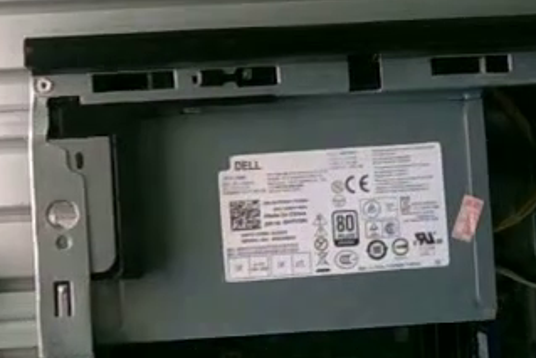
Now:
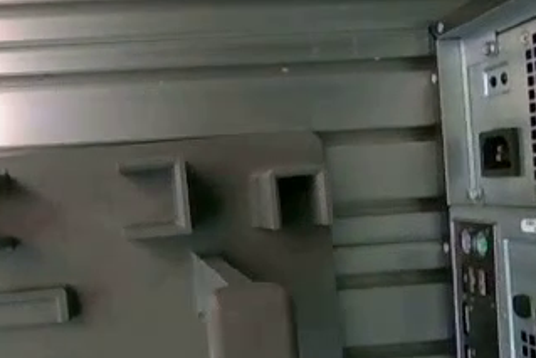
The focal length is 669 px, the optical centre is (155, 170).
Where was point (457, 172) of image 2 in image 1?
hidden
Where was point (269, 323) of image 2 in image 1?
out of view
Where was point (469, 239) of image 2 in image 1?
hidden
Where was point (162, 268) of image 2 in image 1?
out of view
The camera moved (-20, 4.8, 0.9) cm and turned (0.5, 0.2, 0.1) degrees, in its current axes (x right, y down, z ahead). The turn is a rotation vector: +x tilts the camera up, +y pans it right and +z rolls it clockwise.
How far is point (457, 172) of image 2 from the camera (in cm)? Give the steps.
Same point in image 1: hidden, so can't triangulate
Estimated depth ≈ 35.9 cm
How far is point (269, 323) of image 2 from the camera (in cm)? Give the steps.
Same point in image 1: out of view, so can't triangulate
Estimated depth ≈ 21.8 cm
